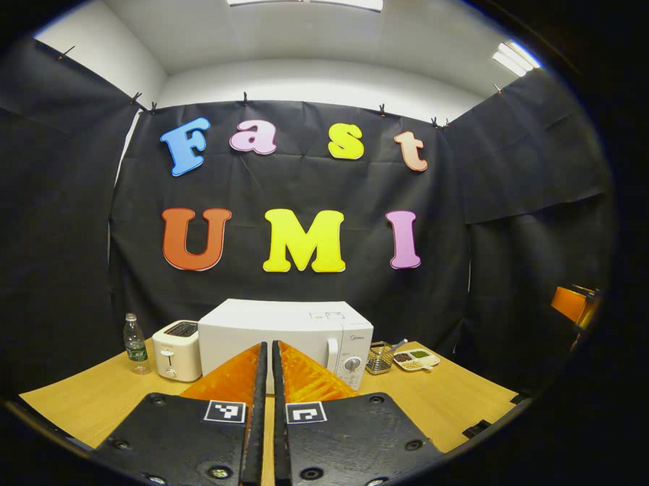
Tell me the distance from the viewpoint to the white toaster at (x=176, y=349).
Estimated at 42.3 cm.
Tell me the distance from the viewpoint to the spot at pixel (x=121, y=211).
Estimated at 70.7 cm.
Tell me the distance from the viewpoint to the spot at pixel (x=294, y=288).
Estimated at 89.0 cm.
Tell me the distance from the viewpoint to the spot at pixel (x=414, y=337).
Estimated at 94.3 cm.
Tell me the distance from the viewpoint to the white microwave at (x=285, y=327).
Estimated at 45.8 cm.
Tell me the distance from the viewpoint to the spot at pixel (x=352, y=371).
Estimated at 47.0 cm.
